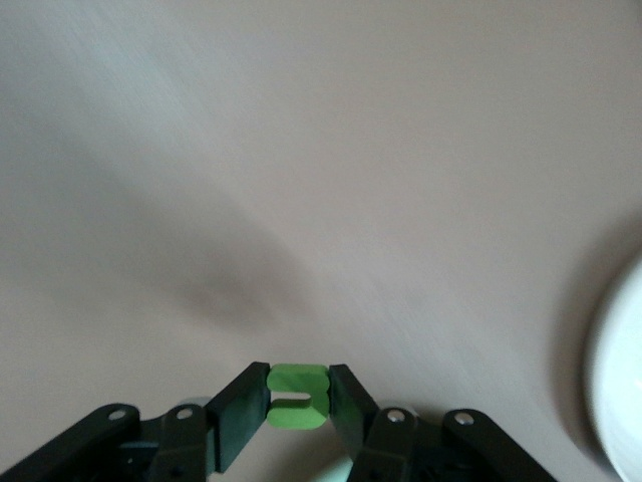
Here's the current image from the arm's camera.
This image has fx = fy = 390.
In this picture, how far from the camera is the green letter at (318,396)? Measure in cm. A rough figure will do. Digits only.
14

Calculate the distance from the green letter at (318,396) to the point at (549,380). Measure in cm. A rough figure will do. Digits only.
19

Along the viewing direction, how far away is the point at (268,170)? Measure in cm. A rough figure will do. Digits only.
21

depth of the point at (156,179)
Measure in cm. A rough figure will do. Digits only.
20

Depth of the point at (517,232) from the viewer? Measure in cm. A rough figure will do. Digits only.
24

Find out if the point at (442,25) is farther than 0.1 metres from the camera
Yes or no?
Yes.

